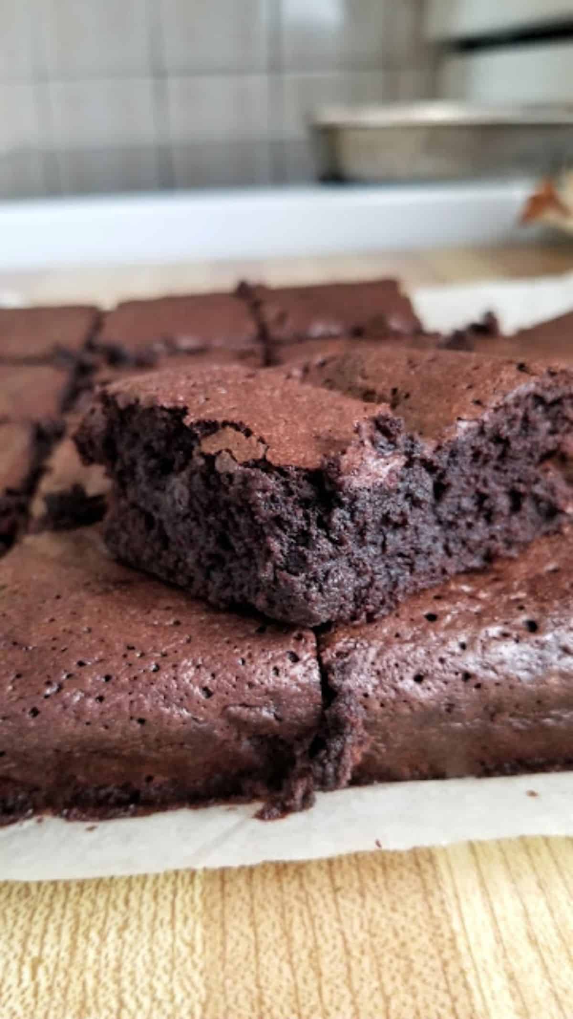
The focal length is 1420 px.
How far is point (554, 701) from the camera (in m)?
0.34
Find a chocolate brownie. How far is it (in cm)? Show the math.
Position in the image: (333, 310)
Edges: (253, 310), (412, 310)
Span in the image = 412 - 253 = 159 px
Physical span ≈ 5.5 cm
Distance = focal length · physical span / span in the image = 1420 · 5.5 / 159 = 49.1 cm
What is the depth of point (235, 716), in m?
0.33
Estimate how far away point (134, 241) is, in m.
0.68
